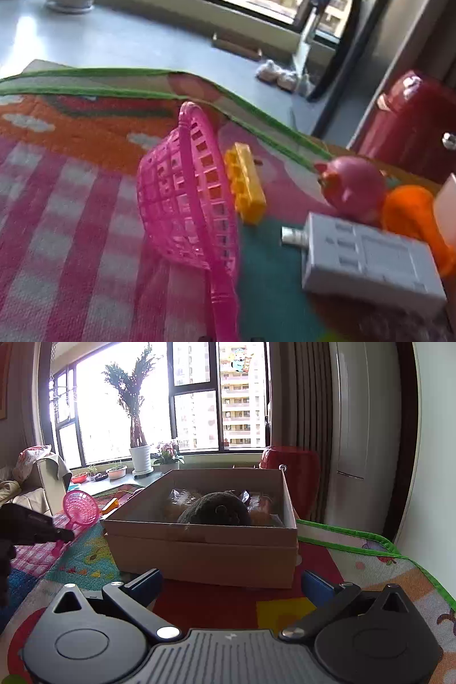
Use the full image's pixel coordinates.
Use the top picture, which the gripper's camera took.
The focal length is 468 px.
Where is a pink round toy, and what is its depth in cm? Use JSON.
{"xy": [354, 184], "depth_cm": 28.3}
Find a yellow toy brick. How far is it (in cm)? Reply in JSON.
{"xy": [247, 178], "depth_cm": 27.1}
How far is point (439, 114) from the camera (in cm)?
76.4
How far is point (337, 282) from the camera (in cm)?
22.5
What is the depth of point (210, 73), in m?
2.114
